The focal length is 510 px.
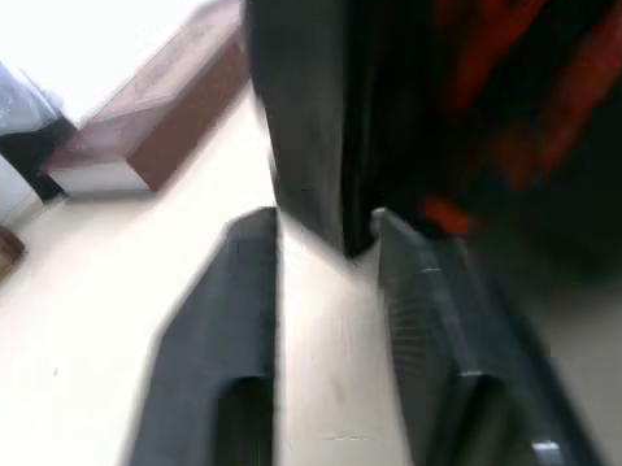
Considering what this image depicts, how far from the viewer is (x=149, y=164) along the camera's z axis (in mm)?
350

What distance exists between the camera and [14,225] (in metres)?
0.457

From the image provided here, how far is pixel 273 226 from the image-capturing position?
3.41 inches

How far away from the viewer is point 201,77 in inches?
14.64

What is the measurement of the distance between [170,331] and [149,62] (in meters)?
0.463

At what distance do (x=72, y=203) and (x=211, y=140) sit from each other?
0.170 m

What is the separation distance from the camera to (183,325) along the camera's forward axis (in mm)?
64

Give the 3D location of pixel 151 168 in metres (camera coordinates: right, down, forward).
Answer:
(-0.109, -0.044, 0.351)

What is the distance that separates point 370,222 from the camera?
0.103 meters

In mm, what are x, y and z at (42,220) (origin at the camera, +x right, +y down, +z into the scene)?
(-258, -13, 486)

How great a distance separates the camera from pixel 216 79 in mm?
380

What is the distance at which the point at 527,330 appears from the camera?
64 mm

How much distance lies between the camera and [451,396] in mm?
60

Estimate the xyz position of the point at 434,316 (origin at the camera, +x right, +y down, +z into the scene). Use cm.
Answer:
(1.5, 1.0, 6.4)

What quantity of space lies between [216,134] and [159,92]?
0.170 ft

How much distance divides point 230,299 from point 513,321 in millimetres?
36

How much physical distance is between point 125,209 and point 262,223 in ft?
1.106
